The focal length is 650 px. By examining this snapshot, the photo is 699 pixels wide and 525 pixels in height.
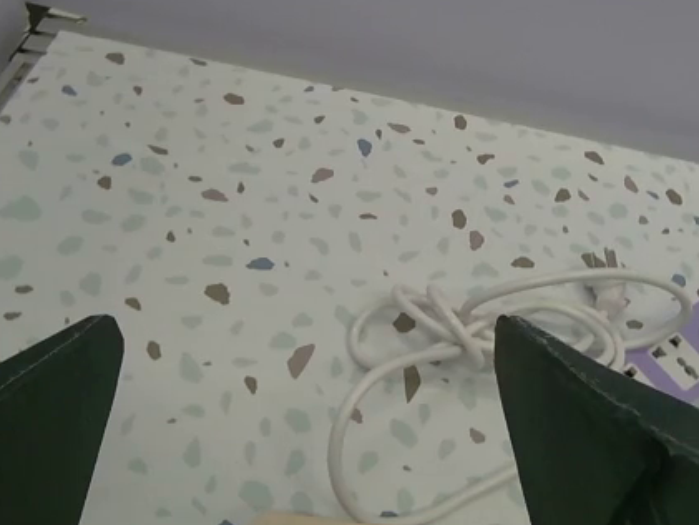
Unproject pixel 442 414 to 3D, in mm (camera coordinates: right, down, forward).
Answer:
(59, 96, 420)

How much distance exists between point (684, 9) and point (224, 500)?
1.701 feet

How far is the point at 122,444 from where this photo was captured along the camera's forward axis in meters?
0.375

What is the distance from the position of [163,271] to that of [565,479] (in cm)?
37.8

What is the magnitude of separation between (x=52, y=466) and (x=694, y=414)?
10.3 centimetres

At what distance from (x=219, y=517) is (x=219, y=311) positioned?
13.1cm

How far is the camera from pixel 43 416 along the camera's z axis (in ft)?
0.359

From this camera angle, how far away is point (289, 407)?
1.328 feet

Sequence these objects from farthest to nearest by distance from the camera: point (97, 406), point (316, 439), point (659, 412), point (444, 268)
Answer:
point (444, 268), point (316, 439), point (97, 406), point (659, 412)

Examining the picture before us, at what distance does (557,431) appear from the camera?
0.111 m

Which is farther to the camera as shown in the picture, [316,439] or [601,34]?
[601,34]

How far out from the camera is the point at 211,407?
0.396m

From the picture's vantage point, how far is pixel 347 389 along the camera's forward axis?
1.371 ft

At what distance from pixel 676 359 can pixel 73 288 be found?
1.328 ft

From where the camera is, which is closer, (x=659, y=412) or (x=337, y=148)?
(x=659, y=412)

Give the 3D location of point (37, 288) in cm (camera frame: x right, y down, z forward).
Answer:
(-20.5, 1.7, 42.2)

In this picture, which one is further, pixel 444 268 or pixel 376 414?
pixel 444 268

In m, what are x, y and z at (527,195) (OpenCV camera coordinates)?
(0.151, -0.058, 0.552)

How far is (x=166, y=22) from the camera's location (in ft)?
1.973

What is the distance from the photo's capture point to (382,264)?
482 millimetres

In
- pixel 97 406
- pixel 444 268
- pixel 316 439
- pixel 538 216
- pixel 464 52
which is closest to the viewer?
pixel 97 406

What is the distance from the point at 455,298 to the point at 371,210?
0.320ft

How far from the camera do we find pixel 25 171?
1.564 feet
